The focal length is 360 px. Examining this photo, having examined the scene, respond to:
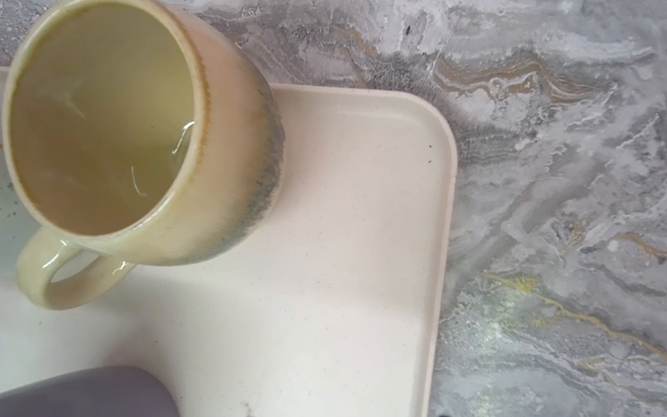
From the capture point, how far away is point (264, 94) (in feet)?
0.518

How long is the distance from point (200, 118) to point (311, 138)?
9.1 cm

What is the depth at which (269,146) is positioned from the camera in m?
0.155

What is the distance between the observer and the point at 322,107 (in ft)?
0.676

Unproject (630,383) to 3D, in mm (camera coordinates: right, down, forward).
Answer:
(142, 78, 165)

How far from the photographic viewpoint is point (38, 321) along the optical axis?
0.239 metres

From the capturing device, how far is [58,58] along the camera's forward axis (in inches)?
5.86

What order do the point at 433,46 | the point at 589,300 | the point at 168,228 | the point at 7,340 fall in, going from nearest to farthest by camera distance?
the point at 168,228 → the point at 589,300 → the point at 433,46 → the point at 7,340

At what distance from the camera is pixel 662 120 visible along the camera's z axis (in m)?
0.174

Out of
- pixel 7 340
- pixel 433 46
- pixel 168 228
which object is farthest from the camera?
pixel 7 340

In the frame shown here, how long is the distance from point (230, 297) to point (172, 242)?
8.1cm

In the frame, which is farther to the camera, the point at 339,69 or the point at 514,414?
the point at 339,69

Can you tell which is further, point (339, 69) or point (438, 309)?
point (339, 69)

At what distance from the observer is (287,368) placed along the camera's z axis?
199 millimetres

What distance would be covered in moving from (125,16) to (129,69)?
0.099 ft

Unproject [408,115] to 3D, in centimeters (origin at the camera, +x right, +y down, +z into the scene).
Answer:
(4.0, -4.6, 19.5)

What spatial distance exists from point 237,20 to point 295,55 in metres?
0.044

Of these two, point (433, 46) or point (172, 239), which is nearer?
point (172, 239)

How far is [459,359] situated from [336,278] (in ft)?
0.246

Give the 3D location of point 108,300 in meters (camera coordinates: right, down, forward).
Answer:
(-0.140, 0.054, 0.228)

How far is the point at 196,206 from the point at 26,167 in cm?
7.0

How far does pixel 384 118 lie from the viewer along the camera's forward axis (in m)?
0.200

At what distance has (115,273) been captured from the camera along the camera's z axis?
7.48 inches
